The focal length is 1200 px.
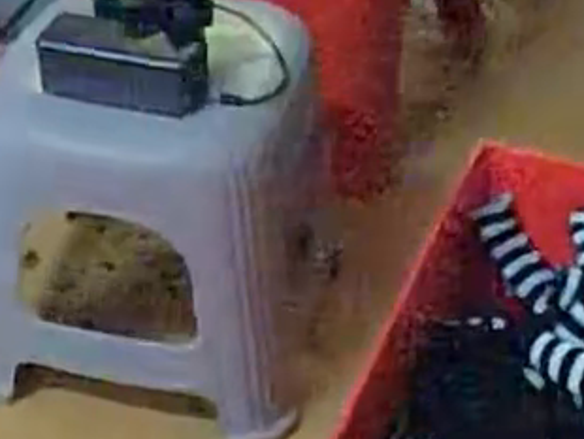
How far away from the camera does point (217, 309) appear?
105.5 centimetres

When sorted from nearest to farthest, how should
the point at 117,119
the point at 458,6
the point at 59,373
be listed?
the point at 117,119
the point at 59,373
the point at 458,6

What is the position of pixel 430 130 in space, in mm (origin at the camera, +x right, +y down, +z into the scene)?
(187, -120, 1644)

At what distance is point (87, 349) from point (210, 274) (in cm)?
14.9

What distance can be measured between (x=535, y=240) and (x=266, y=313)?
29.5 centimetres

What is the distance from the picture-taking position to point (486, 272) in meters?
0.857

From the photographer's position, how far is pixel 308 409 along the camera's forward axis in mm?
1082

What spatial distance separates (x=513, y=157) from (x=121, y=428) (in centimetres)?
47.3

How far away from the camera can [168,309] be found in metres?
1.067

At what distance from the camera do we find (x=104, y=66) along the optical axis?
3.333 ft

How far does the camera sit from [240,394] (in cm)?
108.5

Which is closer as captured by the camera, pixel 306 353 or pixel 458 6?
pixel 306 353

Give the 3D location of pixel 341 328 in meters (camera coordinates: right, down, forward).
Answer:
(0.044, 0.097, 1.069)

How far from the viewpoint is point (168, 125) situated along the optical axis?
100.3cm

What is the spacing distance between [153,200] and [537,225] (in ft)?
1.129

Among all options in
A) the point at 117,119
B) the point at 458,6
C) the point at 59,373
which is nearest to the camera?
the point at 117,119

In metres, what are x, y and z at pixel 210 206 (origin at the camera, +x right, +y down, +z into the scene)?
(-0.069, -0.011, 1.004)

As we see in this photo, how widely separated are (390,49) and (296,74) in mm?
428

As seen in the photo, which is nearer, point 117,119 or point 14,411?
point 117,119

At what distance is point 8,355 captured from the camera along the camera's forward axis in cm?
112.7

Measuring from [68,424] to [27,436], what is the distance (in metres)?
0.043

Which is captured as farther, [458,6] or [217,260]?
[458,6]

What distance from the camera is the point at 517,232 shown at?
842 mm
